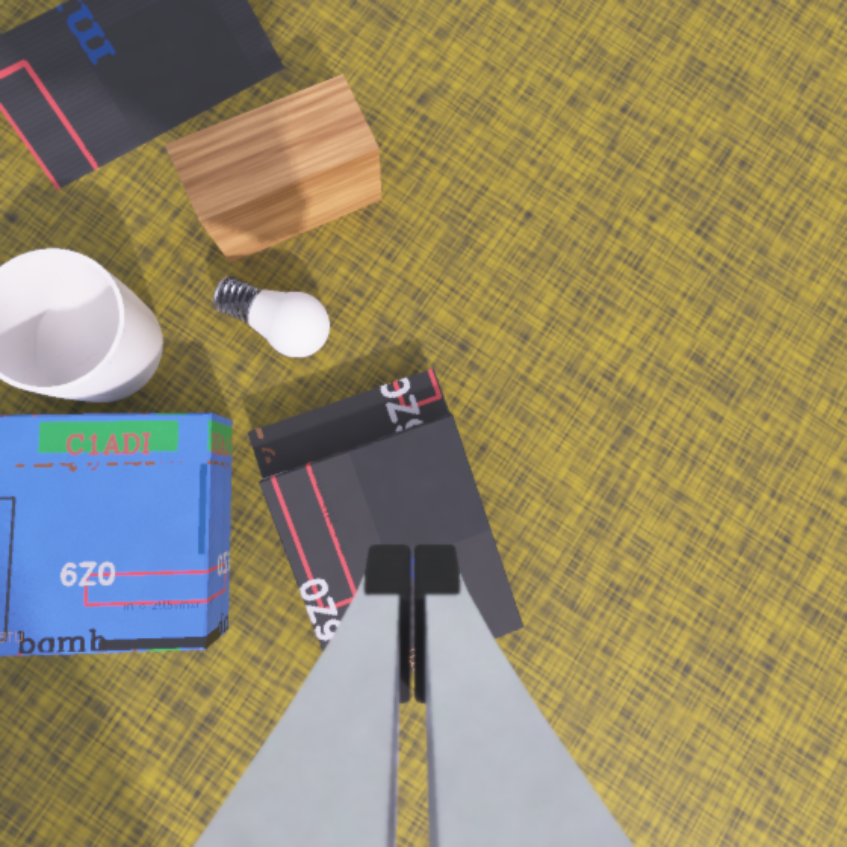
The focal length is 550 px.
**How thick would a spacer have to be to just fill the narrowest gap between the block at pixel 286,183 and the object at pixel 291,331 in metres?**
Roughly 0.01 m

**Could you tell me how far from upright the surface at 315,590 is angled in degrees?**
Roughly 79 degrees

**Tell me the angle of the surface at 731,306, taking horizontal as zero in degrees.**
Roughly 0 degrees

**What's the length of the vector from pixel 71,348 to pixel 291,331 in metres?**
Roughly 0.08 m

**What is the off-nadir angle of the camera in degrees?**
Roughly 7 degrees

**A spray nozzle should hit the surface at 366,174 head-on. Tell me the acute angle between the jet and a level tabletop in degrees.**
Roughly 0 degrees

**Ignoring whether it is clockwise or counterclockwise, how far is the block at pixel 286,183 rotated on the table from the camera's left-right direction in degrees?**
Roughly 25 degrees

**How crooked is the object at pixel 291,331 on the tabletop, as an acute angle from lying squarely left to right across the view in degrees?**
Roughly 23 degrees

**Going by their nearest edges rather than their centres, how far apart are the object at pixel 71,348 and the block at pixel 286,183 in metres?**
Roughly 0.03 m

